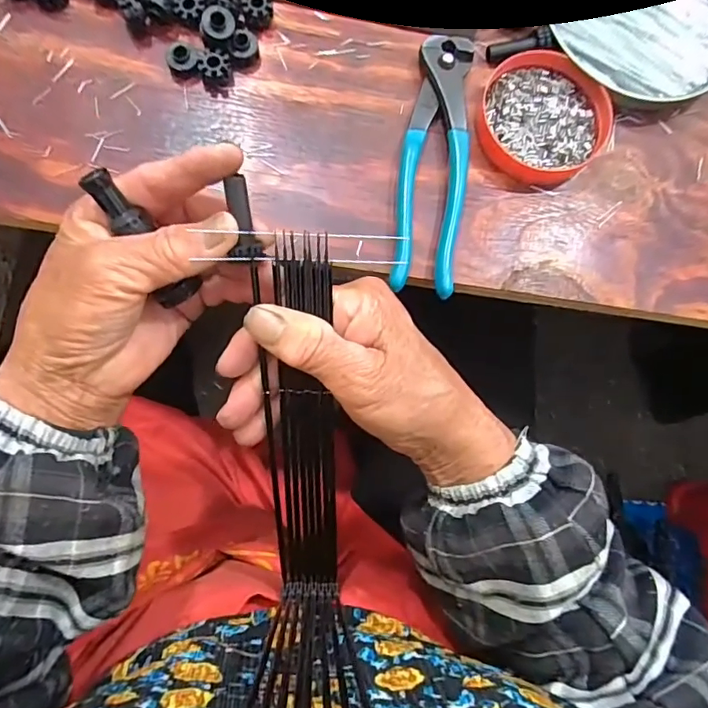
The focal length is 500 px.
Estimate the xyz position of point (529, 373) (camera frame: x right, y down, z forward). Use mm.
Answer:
(164, 18, 471)

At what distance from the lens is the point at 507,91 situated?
12.47 inches

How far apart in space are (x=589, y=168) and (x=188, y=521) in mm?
419

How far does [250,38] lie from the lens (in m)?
0.302

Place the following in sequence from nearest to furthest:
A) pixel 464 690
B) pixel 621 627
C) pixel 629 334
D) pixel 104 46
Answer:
pixel 464 690, pixel 621 627, pixel 104 46, pixel 629 334

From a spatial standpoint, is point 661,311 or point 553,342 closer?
point 661,311

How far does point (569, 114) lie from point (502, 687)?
0.322 meters

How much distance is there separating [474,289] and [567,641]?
7.58 inches

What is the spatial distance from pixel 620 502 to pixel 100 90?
112.2 cm

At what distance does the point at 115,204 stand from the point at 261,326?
0.271 feet

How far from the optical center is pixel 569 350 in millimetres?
1071

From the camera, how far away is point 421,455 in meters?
0.258

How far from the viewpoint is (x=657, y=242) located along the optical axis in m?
0.316

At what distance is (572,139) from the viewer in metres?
0.317

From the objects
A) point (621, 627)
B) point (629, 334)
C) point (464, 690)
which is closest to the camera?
point (464, 690)

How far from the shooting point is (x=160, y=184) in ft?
0.720

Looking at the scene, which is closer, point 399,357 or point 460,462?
point 399,357

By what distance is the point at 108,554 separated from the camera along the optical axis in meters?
0.236

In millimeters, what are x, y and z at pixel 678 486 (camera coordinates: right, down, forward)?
(682, 278, 1054)

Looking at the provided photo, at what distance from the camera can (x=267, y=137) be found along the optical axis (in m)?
0.306

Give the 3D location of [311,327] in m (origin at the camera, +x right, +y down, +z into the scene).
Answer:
(-0.019, -0.012, 0.230)

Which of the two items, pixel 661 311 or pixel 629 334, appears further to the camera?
pixel 629 334

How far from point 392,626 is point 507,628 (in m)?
0.080
